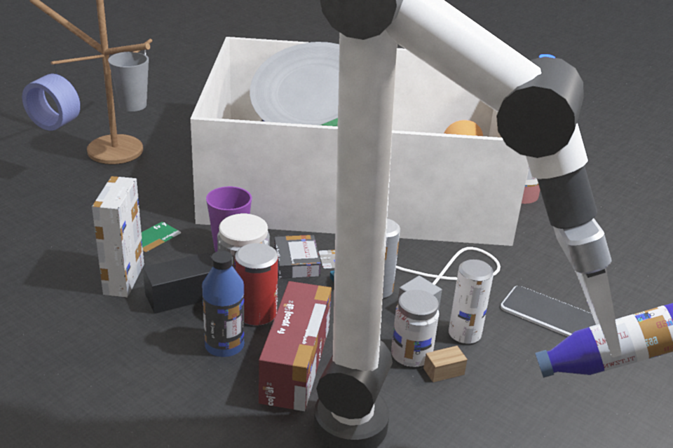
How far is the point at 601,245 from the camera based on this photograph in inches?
33.96

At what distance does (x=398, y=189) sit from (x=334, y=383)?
0.53m

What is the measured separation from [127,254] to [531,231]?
0.77m

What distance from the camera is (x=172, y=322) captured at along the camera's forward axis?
4.421ft

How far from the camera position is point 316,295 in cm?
128.7

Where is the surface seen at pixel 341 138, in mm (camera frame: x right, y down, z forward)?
(5, -94, 919)

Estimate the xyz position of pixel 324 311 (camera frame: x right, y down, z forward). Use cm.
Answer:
(-1.8, 13.1, 125.9)

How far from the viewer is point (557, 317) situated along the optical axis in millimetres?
1396

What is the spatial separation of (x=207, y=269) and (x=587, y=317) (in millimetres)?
635

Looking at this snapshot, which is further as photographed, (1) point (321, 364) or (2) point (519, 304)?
(2) point (519, 304)

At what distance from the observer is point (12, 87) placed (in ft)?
6.72

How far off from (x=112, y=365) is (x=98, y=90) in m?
1.00

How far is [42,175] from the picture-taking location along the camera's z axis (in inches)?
67.26

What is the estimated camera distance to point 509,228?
1.56 meters

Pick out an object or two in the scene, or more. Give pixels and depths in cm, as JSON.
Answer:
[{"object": "can", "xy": [258, 282], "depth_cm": 129.8}]

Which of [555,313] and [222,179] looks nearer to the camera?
[555,313]

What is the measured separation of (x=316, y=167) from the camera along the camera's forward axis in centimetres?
151.0

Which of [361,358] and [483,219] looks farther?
[483,219]
